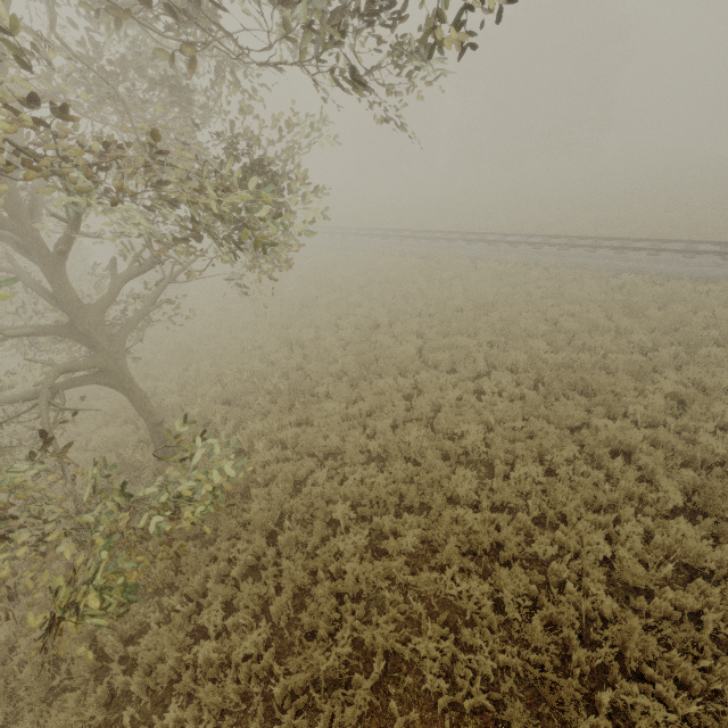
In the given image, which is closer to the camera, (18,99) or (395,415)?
(18,99)

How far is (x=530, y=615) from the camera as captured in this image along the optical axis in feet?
18.8

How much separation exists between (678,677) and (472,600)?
263 cm

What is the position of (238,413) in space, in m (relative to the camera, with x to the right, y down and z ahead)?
(-3.60, 1.42, 10.41)

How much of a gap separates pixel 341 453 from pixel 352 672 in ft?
14.7

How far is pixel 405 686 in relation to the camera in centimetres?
518

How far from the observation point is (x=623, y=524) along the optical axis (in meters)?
6.39

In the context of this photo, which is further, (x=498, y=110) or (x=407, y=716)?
(x=498, y=110)

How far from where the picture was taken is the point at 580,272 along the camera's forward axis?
52.1 ft

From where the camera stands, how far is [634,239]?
58.7 feet

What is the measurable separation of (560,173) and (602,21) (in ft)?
42.1

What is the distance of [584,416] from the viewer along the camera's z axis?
8.99 meters

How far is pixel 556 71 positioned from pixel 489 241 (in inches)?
1283

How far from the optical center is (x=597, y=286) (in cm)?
1440

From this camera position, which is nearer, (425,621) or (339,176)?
(425,621)

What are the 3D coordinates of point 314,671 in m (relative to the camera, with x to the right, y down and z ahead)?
(-0.71, 4.40, 5.21)

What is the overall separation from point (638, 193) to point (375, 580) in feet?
114

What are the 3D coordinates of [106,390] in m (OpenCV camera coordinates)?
(-8.93, 0.93, 12.61)

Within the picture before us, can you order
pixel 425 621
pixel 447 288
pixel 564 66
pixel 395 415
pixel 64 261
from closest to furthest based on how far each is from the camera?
pixel 425 621
pixel 64 261
pixel 395 415
pixel 447 288
pixel 564 66

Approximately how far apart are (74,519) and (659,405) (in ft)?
37.4

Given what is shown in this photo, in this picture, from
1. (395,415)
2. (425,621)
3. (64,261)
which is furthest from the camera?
(395,415)

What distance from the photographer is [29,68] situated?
325 cm
